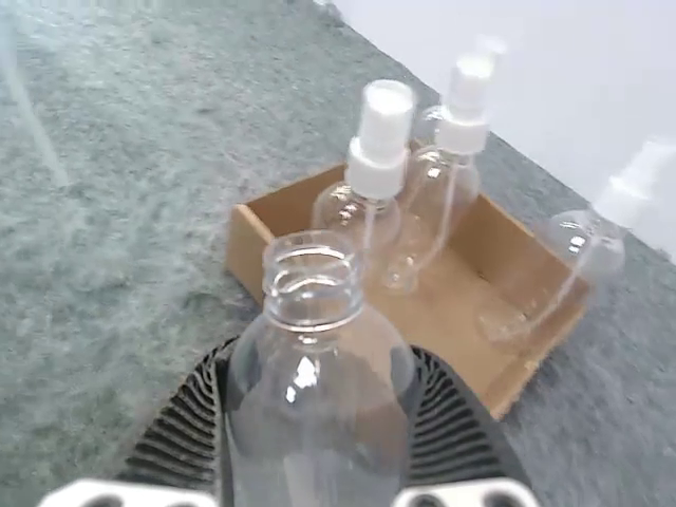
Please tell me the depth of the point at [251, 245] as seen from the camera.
around 28.7 centimetres
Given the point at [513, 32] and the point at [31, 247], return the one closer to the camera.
the point at [31, 247]
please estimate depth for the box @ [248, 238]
around 28.6 centimetres
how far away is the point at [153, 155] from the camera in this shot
around 37.8 centimetres
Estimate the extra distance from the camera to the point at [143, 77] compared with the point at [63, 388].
around 17.5 centimetres
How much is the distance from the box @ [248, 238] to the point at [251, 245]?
around 0.5 centimetres
